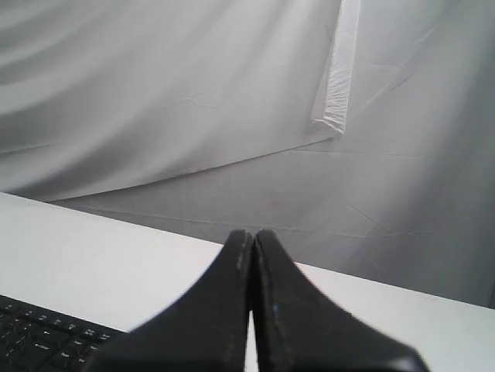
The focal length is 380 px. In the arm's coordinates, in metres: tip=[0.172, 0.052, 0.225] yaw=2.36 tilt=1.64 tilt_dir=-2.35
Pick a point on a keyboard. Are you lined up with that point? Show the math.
Keyboard: pixel (39, 342)
Spot straight below the gripper: below the image
Offset right in the image ≈ -0.182 m
Offset up in the image ≈ 0.225 m
Image right, in the arm's axes = (cos(yaw), sin(yaw)) = (cos(2.36), sin(2.36)) = (-0.710, 0.704)
Image up, in the arm's axes = (-sin(yaw), cos(yaw)) = (-0.704, -0.710)
Move = offset right × image right + offset up × image up = -0.182 × (-0.710, 0.704) + 0.225 × (-0.704, -0.710) = (-0.029, -0.288) m
New position = tip + move = (0.172, 0.052) + (-0.029, -0.288) = (0.143, -0.236) m
Distance to move = √((-0.029)² + (-0.288)²) = 0.289 m
Lined up (within 0.02 m)? 0.289 ≥ 0.02, so no
